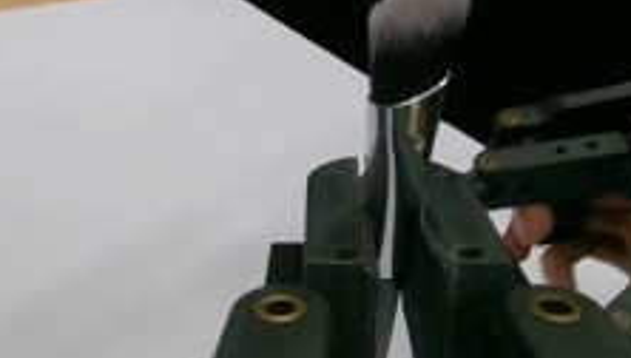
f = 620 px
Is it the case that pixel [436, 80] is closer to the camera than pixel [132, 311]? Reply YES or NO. YES
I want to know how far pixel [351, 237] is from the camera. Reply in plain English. 0.085m or so.
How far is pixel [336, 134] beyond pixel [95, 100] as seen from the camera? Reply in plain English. That's about 0.061m.
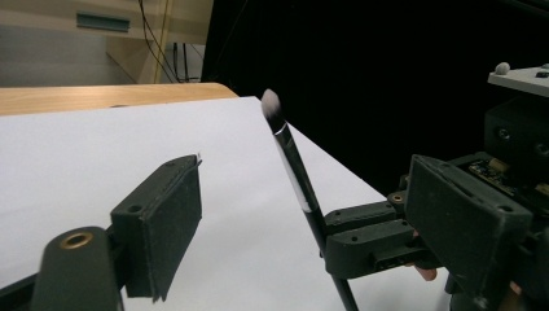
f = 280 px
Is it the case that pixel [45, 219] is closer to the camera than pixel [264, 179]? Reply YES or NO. YES
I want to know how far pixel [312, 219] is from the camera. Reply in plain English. 0.123m or so.
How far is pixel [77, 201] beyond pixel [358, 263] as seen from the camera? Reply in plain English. That's about 0.123m.
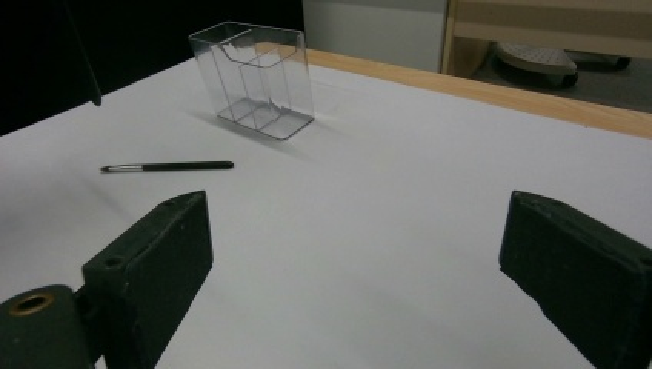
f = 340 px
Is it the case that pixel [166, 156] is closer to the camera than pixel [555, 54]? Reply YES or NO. YES
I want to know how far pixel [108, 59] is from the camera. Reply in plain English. 0.938m or so.
